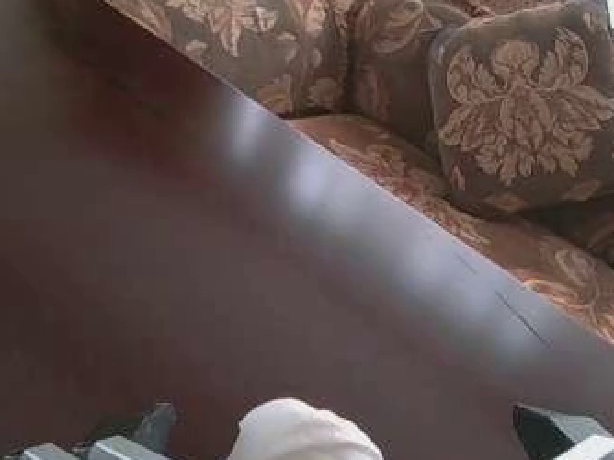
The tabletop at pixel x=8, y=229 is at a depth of 30 cm.
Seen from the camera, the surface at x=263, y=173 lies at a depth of 39 cm.
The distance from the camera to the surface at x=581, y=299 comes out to 113 cm.
